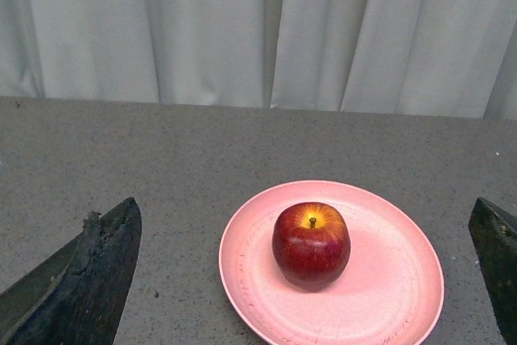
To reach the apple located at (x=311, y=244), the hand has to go right.
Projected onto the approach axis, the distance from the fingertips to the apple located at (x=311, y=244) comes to 18.7 centimeters.
